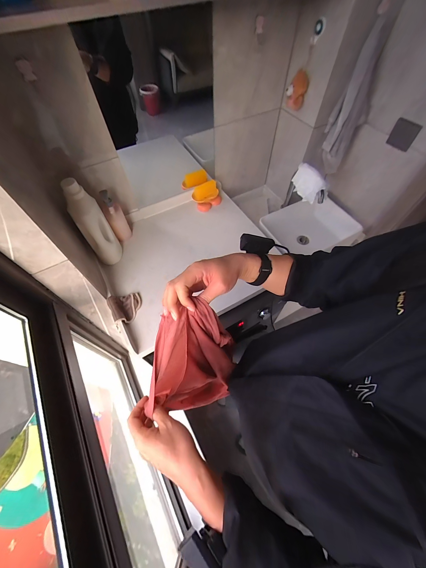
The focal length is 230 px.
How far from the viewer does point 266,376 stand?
0.472 meters

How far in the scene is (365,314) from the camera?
11.87 inches

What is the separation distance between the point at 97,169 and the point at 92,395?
1.111 metres

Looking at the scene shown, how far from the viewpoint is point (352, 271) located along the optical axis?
0.390 meters

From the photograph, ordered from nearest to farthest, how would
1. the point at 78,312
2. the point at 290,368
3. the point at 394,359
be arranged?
the point at 394,359 < the point at 290,368 < the point at 78,312

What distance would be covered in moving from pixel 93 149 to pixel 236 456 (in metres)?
1.694

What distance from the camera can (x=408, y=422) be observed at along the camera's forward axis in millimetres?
205

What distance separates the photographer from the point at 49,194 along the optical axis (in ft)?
2.389

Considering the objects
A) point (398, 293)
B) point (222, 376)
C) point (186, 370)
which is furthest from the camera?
point (222, 376)

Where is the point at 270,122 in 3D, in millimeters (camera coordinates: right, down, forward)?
(271, -763, 1084)

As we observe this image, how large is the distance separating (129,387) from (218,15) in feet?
4.360

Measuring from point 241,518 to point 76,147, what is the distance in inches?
40.14

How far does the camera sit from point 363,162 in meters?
0.978

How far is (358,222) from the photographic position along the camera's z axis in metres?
1.073

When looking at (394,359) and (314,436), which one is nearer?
(394,359)

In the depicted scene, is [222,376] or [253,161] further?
[253,161]

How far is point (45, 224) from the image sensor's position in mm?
617

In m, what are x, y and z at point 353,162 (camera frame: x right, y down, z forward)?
(0.615, -0.531, 1.007)

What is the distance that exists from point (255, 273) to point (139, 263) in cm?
62.6

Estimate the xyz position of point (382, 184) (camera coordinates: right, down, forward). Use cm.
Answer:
(71.7, -42.0, 97.2)

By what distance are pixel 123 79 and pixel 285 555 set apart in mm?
1780

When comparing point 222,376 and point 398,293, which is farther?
point 222,376

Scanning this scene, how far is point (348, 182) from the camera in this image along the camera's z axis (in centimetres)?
105.2
